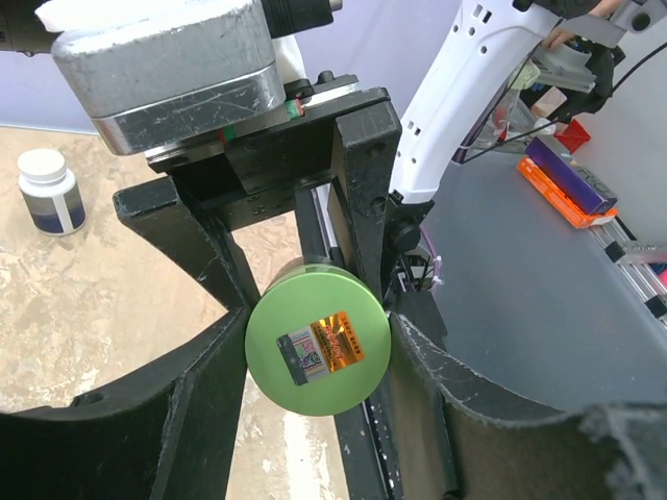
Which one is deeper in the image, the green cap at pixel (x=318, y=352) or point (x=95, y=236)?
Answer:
point (x=95, y=236)
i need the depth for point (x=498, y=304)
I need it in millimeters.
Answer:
562 millimeters
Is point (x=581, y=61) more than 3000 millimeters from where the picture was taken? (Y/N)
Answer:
N
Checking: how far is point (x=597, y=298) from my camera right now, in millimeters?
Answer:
629 millimeters
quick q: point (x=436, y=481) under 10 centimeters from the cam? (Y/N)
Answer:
Y
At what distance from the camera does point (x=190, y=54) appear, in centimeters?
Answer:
8.0 centimeters
